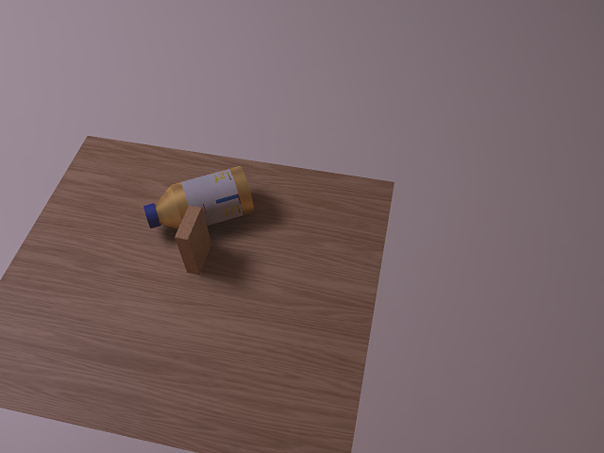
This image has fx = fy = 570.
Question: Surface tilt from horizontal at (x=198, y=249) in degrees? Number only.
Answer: 90

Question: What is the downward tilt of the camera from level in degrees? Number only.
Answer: 54

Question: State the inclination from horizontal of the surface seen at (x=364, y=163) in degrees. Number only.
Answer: 0

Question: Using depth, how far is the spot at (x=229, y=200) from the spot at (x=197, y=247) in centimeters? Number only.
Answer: 7

